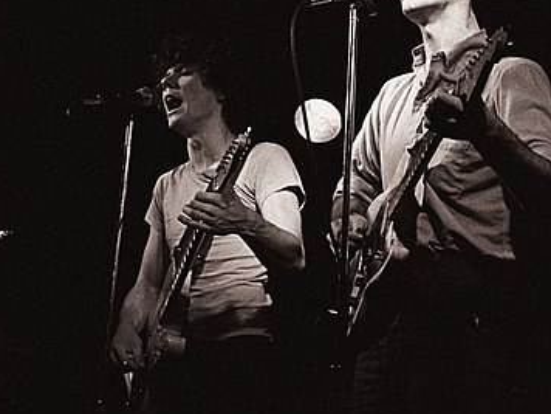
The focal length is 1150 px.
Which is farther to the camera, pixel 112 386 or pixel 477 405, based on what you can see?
pixel 112 386

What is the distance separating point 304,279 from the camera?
3.45 m

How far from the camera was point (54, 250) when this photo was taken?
14.1 feet

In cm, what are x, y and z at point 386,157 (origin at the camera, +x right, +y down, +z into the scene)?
(25, -11, 259)

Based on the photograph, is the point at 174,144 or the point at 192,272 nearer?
the point at 192,272

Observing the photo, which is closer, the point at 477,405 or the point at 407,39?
the point at 477,405

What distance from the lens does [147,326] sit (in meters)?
3.19

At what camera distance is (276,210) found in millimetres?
3020

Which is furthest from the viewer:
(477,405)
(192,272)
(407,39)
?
(407,39)

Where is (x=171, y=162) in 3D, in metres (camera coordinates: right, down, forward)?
(-0.41, -0.17, 4.48)

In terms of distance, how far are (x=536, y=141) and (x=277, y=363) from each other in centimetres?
100

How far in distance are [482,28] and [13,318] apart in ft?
6.25

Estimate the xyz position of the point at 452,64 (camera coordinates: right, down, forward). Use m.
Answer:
(0.39, -0.31, 2.52)

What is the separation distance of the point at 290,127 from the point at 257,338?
1672mm

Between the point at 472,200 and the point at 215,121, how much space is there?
4.02 ft

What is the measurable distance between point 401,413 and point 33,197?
2492 mm

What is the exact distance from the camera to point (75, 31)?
4.41 m

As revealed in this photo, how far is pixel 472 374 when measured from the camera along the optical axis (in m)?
2.17

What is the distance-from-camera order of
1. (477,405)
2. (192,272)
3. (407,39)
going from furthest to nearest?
(407,39) > (192,272) > (477,405)

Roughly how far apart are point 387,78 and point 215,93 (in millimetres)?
1072

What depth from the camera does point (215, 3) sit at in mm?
4419

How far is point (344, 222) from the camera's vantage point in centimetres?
232

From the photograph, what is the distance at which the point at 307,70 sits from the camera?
4507mm
